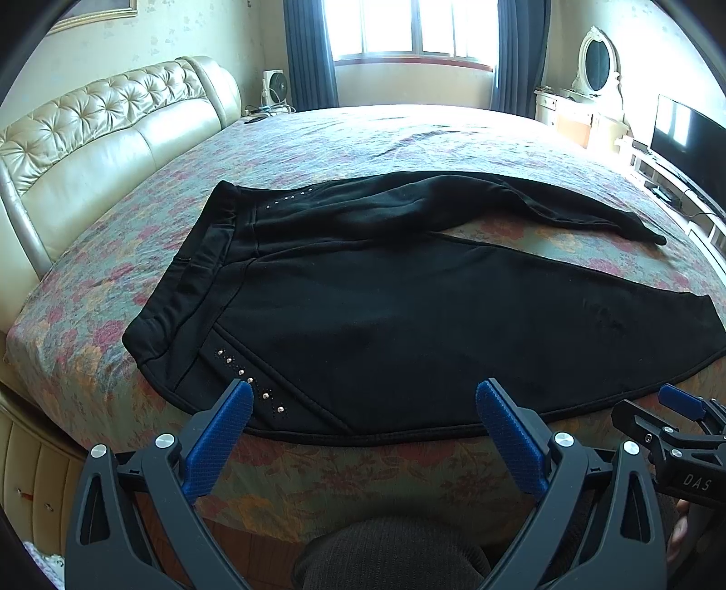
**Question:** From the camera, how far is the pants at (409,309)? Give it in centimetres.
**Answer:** 22.6cm

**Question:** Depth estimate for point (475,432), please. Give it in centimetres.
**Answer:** 16.6cm

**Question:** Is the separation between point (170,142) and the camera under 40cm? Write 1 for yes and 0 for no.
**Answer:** 0

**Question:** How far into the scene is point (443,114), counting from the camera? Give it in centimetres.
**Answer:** 101.6cm

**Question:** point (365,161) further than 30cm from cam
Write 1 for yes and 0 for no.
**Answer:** 1

